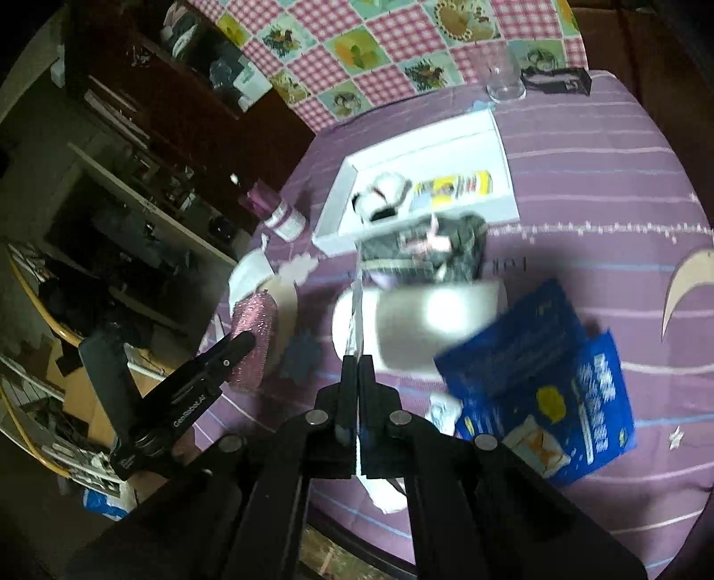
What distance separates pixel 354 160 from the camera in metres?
0.447

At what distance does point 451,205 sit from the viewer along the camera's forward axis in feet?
0.835

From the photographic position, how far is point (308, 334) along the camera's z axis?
13.88 inches

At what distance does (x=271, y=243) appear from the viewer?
0.560 m

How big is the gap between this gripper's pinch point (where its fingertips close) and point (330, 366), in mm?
182

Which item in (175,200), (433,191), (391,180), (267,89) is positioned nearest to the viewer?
(433,191)

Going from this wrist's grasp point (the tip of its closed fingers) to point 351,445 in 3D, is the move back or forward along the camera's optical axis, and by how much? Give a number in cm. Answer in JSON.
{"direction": "back", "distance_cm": 5.5}

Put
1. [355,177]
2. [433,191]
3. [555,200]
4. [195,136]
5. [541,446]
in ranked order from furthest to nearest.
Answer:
[195,136], [355,177], [433,191], [555,200], [541,446]

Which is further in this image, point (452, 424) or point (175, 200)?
point (175, 200)

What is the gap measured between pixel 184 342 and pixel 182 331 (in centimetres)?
21.3

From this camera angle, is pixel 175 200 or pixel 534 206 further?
pixel 175 200

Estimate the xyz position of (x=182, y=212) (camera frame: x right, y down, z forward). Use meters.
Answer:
(-1.585, -0.756, 2.104)

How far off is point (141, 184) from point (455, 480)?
2.687 meters

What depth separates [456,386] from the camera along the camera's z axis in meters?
0.165

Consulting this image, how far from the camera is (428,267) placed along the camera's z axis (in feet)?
0.715

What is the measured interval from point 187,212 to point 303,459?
2.755 meters

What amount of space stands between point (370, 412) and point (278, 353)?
0.313 metres

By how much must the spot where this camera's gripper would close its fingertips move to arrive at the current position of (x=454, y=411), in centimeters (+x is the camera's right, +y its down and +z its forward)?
(6.7, 4.2, 3.3)

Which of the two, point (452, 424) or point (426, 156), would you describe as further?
point (426, 156)

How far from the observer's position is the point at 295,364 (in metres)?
0.341

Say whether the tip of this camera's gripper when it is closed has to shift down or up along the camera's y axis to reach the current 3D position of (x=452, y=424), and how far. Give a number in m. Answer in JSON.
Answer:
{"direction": "down", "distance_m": 0.052}

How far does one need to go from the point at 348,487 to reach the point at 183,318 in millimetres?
3016

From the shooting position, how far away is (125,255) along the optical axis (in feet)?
8.765

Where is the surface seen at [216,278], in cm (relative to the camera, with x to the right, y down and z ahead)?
(-131.3, -15.4, 240.2)

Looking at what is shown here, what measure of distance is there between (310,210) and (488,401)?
473 millimetres

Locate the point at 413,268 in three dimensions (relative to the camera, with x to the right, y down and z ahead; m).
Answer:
(0.050, -0.021, 0.224)

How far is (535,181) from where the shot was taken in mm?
245
